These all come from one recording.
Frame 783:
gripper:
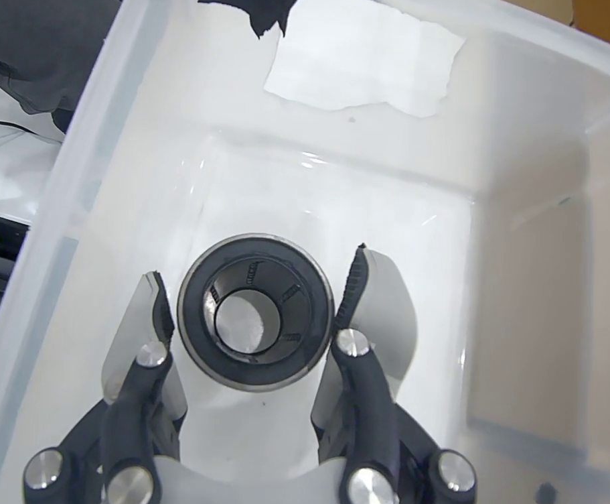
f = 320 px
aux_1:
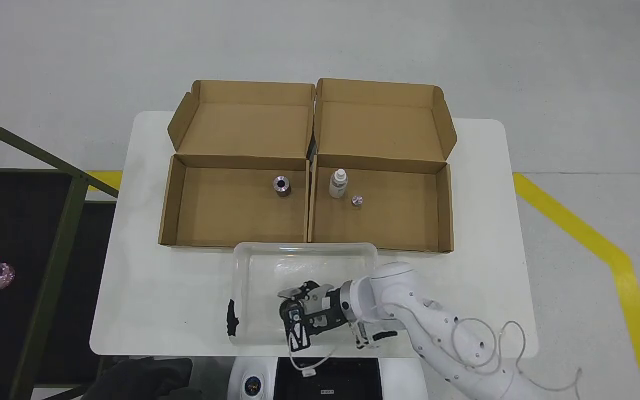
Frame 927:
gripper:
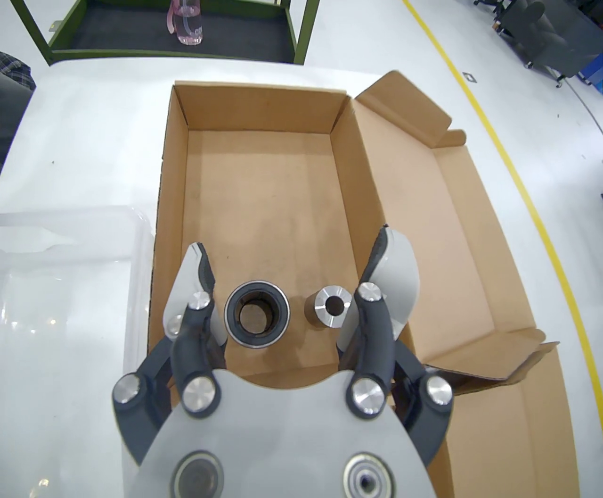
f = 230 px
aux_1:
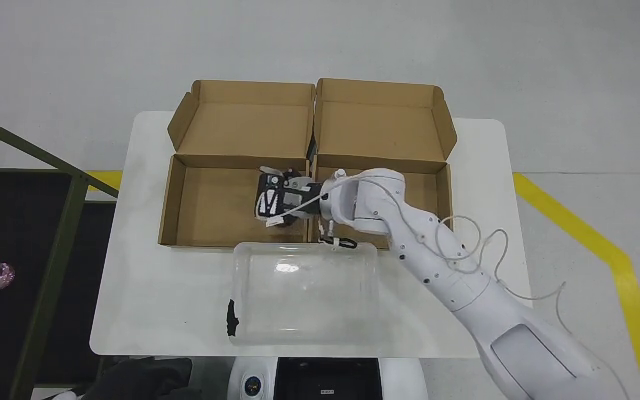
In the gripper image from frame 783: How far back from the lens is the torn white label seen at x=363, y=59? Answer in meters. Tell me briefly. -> Looks like 0.139 m.
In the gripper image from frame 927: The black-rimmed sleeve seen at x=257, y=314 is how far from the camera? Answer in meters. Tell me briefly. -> Somewhere near 0.238 m.
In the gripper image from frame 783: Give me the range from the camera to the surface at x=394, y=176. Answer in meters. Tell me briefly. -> Approximately 0.207 m.
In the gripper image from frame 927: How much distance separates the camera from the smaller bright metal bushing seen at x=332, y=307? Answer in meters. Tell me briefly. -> Estimated at 0.210 m.
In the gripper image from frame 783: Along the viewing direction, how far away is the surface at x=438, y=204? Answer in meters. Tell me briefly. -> Roughly 0.208 m from the viewpoint.
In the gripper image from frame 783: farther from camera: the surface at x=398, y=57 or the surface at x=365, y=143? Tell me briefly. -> Looks like the surface at x=365, y=143.
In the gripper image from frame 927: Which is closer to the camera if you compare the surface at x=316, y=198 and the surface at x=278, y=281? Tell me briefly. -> That would be the surface at x=278, y=281.
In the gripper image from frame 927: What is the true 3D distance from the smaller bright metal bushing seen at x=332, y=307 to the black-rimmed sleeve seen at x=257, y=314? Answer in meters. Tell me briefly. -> The distance is about 0.081 m.
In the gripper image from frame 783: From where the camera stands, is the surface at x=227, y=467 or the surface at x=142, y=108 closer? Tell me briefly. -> The surface at x=142, y=108 is the nearer one.
